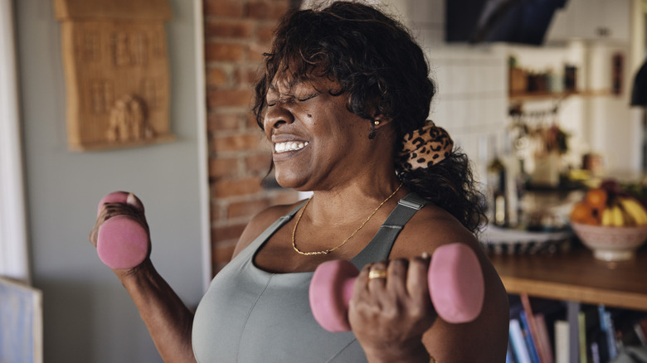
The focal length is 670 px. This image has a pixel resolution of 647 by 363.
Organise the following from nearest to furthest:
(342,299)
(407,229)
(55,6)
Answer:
(342,299) → (407,229) → (55,6)

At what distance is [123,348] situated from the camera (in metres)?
2.19

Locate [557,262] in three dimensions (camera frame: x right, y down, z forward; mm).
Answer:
(820, 284, 2365)

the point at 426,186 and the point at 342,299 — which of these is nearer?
the point at 342,299

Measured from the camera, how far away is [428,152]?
42.4 inches

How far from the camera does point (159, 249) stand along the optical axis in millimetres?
2248

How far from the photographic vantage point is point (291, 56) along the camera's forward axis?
3.37 feet

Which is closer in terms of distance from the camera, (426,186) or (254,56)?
(426,186)

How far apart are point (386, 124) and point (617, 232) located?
1598 mm

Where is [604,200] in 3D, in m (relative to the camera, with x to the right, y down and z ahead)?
(1.00, 0.07, 2.39)

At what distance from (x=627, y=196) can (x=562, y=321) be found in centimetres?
54

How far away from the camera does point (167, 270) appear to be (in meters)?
2.28

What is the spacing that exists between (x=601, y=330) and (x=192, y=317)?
5.08 feet

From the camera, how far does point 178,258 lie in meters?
2.31

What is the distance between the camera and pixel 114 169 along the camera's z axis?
210 cm

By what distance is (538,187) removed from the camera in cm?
461

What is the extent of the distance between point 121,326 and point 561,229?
1.67 m

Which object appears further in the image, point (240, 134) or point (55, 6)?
point (240, 134)

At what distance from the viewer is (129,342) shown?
86.7 inches

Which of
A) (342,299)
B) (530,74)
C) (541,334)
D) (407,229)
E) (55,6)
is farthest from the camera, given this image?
(530,74)

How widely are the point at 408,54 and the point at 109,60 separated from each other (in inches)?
49.5

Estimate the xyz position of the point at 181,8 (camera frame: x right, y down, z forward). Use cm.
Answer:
(-47, -57, 224)

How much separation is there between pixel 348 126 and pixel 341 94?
0.16ft
